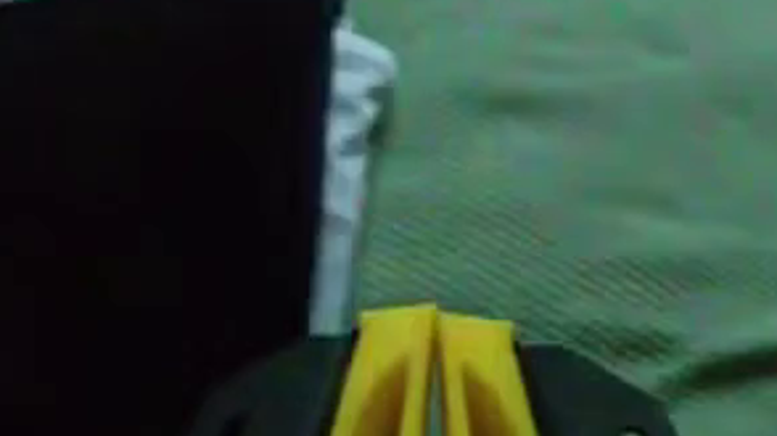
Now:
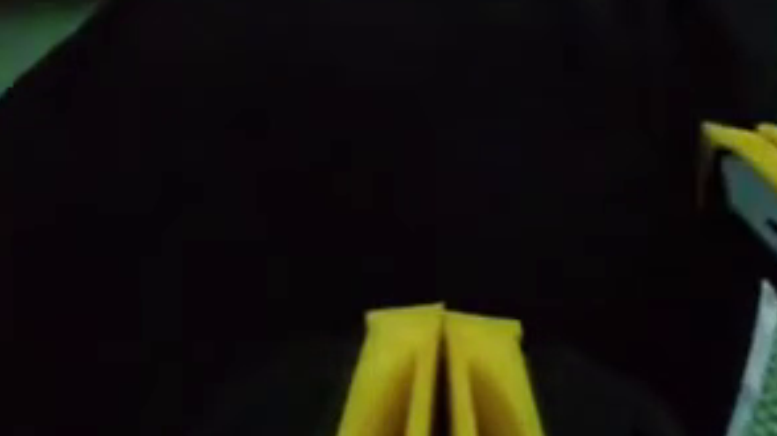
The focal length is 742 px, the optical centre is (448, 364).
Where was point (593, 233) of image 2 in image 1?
[177, 139]
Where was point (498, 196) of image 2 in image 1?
[105, 136]
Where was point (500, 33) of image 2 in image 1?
[97, 37]
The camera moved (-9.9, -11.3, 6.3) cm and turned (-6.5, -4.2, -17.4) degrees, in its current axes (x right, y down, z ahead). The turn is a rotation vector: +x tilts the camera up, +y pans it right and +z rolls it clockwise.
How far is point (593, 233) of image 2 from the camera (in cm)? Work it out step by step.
Same point in image 1: (177, 139)
Lens distortion: too large to triangulate
Depth by eye ≈ 22.1 cm
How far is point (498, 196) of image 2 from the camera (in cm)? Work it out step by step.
Same point in image 1: (105, 136)
Lens distortion: too large to triangulate
Depth by eye ≈ 21.6 cm
